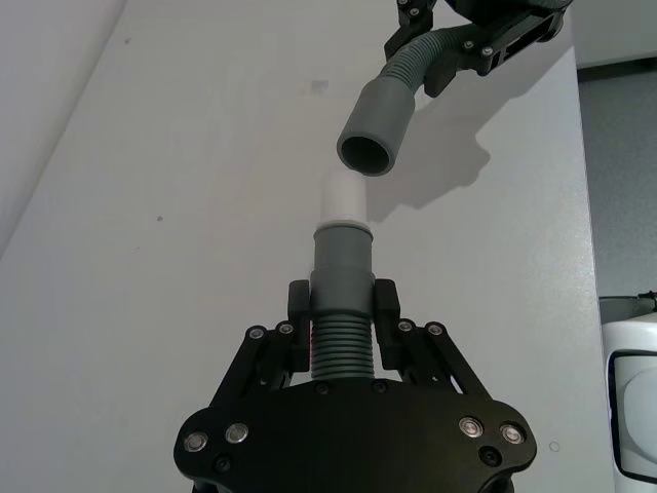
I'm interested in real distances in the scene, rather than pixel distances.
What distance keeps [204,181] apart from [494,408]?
0.29 meters

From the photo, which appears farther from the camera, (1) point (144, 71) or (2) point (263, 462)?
(1) point (144, 71)

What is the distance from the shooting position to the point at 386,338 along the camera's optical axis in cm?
13.8

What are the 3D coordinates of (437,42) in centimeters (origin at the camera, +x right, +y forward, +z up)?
(5.3, 19.6, 9.7)

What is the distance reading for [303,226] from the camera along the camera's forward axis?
0.961ft

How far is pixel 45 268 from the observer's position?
12.91 inches

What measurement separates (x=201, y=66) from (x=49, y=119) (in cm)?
16.8

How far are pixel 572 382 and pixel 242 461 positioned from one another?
0.20 meters

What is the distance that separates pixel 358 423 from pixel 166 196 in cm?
29.3

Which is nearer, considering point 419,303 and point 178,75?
point 419,303

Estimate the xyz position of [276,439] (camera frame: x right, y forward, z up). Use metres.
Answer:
(-0.011, 0.085, -0.042)

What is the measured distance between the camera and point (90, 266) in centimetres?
31.9

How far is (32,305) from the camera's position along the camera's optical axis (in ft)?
1.03

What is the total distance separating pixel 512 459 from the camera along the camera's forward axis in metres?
0.08

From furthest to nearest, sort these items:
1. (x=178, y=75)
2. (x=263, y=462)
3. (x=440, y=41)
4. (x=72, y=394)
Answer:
1. (x=178, y=75)
2. (x=72, y=394)
3. (x=440, y=41)
4. (x=263, y=462)

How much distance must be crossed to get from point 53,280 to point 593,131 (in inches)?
43.76

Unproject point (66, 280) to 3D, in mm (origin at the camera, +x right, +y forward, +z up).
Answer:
(-210, 318, -32)

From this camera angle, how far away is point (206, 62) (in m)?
0.40

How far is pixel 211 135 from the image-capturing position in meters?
0.36

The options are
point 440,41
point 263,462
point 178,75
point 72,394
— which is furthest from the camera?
point 178,75

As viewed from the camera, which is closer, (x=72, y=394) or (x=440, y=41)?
(x=440, y=41)

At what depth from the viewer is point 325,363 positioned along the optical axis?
0.14m

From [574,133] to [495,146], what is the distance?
50 mm
